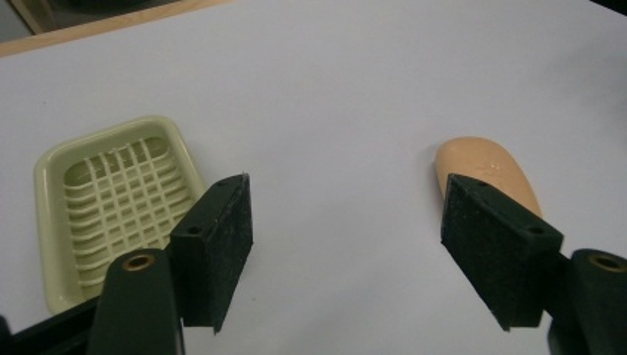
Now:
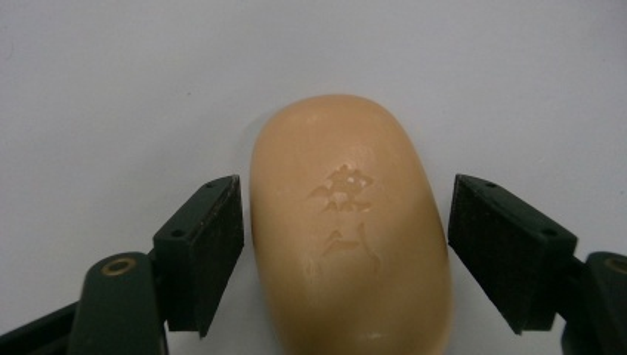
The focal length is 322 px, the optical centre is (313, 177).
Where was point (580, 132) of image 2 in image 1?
[600, 174]
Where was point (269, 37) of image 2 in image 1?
[426, 111]
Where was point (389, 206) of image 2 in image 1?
[508, 179]
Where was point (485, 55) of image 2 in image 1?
[542, 133]
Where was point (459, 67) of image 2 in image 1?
[528, 137]
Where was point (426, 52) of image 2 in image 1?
[510, 128]
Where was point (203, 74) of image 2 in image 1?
[393, 123]
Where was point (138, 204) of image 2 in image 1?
[367, 174]
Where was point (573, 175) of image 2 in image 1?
[599, 193]
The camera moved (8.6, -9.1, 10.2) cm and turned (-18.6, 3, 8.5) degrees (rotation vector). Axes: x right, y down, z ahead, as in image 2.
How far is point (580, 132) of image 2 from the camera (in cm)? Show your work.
Match in image 1: (600, 174)
Lens distortion: small
Without the rotation = (600, 174) rotated by (18.6, -3, -8.5) degrees = (580, 24)
Disparity in y = 24 - 132 = -108 px
Pixels from centre = 24 - 177 = -153 px
Depth = (focal length · move down - pixels from centre · move ahead) / disparity = (322 · (-9.1) - (-153) · 10.2) / (-108) = (-2930.2 - (-1560.6)) / (-108) = -1369.6 / (-108) = 12.7 cm
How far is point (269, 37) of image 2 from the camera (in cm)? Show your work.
Match in image 1: (426, 111)
Lens distortion: small
Without the rotation = (426, 111) rotated by (18.6, -3, -8.5) degrees = (401, -25)
Disparity in x = 401 - 269 = 132 px
Pixels from centre = 401 - 313 = 88 px
Depth = (focal length · move right - pixels from centre · move ahead) / disparity = (322 · 8.6 - 88 · 10.2) / 132 = (2769.2 - 897.6) / 132 = 1871.6 / 132 = 14.2 cm
